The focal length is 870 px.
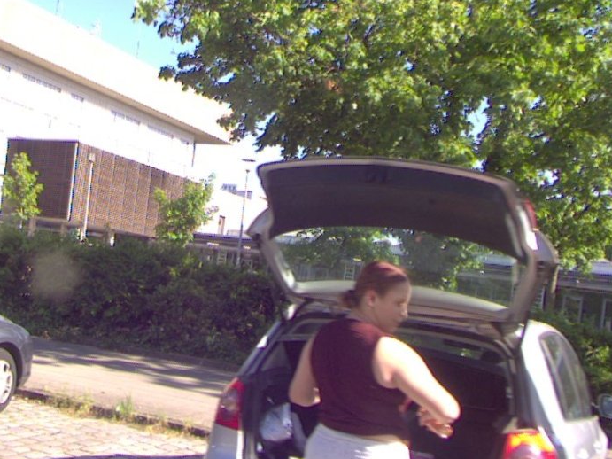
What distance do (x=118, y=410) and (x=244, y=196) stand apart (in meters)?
25.8

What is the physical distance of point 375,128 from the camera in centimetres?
1261

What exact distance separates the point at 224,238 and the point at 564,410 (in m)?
55.8

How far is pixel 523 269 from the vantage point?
360cm

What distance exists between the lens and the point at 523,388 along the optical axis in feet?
12.8

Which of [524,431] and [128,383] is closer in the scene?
[524,431]

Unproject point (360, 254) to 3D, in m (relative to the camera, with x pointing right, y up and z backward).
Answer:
(0.30, -0.15, -5.26)

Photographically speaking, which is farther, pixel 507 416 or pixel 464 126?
pixel 464 126

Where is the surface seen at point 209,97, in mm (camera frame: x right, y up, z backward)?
(-1620, 2067, -14410)

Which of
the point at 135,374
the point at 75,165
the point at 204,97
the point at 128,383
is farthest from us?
the point at 75,165

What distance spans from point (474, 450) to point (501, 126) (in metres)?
11.7

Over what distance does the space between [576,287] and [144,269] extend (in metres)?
40.9

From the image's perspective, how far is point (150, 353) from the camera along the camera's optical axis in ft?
42.6

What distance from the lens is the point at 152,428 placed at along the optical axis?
26.7ft

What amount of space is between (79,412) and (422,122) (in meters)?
5.39

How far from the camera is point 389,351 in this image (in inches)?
128

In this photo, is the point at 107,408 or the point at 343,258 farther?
the point at 107,408

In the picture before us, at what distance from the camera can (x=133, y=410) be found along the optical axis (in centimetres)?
839

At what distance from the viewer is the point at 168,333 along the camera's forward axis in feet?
43.4

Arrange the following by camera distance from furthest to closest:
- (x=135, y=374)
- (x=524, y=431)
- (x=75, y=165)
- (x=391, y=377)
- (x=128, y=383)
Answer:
1. (x=75, y=165)
2. (x=135, y=374)
3. (x=128, y=383)
4. (x=524, y=431)
5. (x=391, y=377)

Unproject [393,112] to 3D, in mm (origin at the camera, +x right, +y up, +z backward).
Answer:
(1048, 1403, -11488)

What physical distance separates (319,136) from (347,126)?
2.33 meters

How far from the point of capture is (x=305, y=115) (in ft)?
42.8
